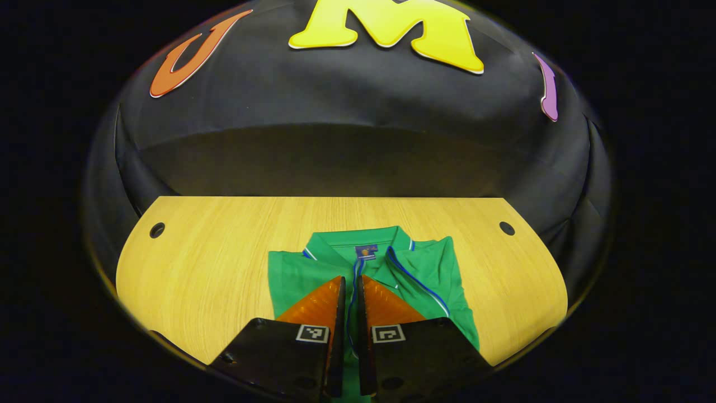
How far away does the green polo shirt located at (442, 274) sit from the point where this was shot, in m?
About 0.223 metres.
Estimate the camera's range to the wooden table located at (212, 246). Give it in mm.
About 232 millimetres.
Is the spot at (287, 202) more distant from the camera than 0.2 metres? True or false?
True.
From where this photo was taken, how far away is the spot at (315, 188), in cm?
About 35.3 centimetres.
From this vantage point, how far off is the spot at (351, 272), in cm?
About 22.4 centimetres.
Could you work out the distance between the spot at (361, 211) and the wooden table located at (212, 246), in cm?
About 29.5 centimetres.
